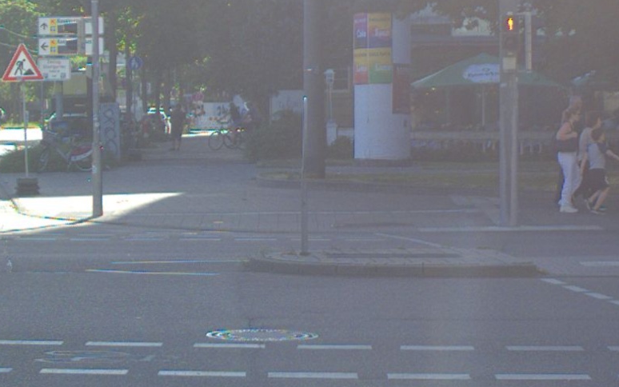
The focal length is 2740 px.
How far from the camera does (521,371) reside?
16.9 m

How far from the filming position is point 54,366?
16.9m

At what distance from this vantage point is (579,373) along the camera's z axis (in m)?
16.8

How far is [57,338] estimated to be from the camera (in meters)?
18.5

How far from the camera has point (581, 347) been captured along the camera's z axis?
60.4ft

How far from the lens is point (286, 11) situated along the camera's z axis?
239 feet

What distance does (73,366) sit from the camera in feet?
55.5
